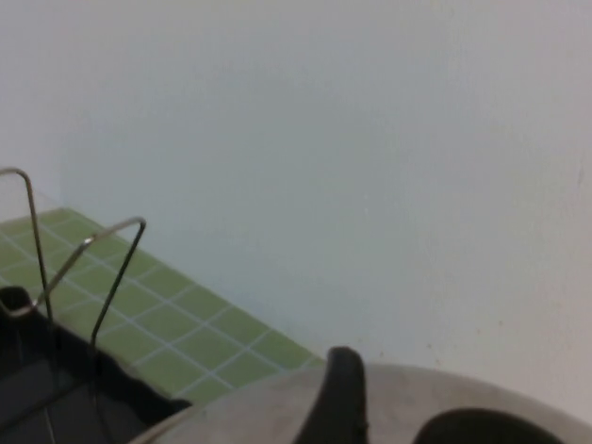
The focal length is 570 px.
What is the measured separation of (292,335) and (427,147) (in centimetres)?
20.4

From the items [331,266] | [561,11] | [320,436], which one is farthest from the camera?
[331,266]

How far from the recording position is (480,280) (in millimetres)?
374

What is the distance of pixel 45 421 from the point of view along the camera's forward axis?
36.3 centimetres

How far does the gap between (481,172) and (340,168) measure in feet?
0.33

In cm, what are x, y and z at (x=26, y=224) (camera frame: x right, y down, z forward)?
(-26.4, 0.3, 56.4)

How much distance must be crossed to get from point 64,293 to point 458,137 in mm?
335

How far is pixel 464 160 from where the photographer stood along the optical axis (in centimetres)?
36.2

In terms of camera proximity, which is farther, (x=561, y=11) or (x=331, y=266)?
(x=331, y=266)

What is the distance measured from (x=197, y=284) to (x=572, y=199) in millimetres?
318

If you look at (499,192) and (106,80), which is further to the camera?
(106,80)

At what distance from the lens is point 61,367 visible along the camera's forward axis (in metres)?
0.41

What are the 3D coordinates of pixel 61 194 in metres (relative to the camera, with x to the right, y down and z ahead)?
(-0.261, -0.030, 0.642)

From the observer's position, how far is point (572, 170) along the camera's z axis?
0.33 metres

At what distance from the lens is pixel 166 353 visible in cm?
42.6

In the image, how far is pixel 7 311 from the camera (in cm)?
43.5

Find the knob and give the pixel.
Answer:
(492, 434)

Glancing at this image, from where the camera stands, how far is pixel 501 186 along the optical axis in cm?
35.2
